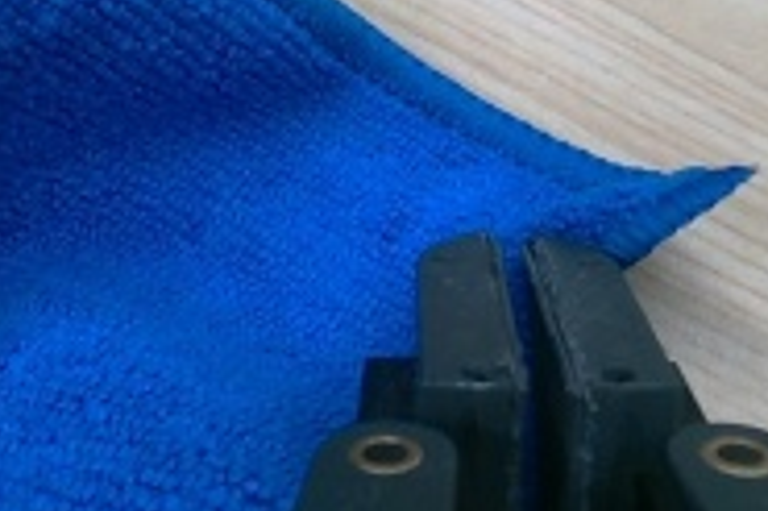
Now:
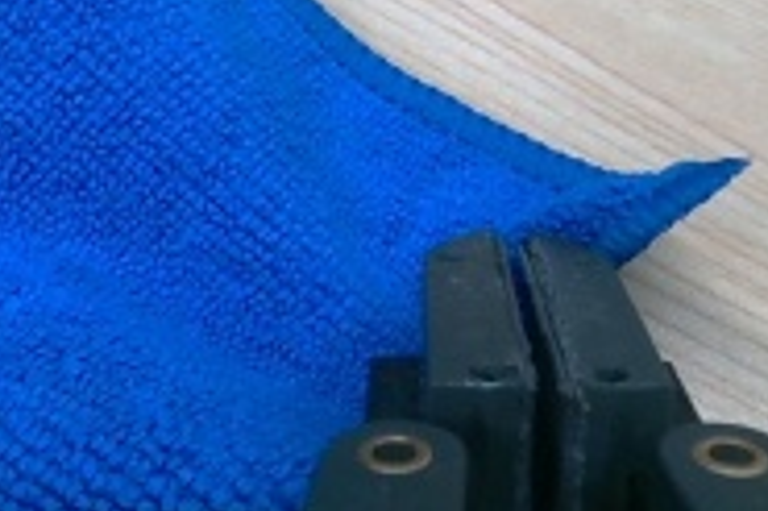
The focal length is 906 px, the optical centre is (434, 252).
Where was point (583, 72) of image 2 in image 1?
[646, 39]
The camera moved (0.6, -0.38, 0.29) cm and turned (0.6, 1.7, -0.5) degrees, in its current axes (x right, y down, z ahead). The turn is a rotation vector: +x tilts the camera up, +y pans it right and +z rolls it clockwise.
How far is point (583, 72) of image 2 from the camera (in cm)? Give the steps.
In image 1: (646, 39)
Lens distortion: small
Without the rotation = (646, 39) rotated by (-0.6, -1.7, 0.5) degrees = (619, 52)
Parallax in x = 619 - 583 = 36 px
Pixels from centre = 619 - 434 = 185 px
Depth = (focal length * move right - pixels from centre * move ahead) / parallax = (906 * 0.6 - 185 * 0.29) / 36 = (543.6 - 53.65) / 36 = 489.95 / 36 = 13.6 cm
